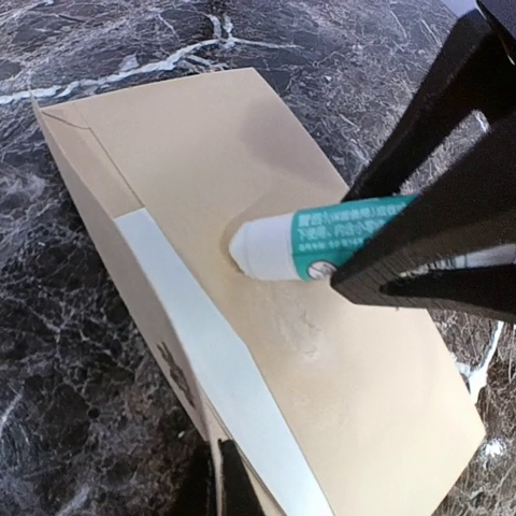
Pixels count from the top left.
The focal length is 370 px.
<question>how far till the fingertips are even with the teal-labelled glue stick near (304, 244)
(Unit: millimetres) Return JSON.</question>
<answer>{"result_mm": 35}</answer>
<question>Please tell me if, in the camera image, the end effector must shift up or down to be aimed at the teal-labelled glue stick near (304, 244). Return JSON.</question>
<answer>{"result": "up"}</answer>
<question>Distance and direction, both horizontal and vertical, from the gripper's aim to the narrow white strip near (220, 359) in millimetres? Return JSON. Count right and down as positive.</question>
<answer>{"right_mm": 1, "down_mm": -11}</answer>
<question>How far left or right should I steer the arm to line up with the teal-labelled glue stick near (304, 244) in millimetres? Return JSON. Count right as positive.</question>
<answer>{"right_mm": 25}</answer>
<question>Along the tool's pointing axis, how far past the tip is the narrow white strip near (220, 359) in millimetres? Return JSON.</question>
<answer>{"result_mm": 30}</answer>
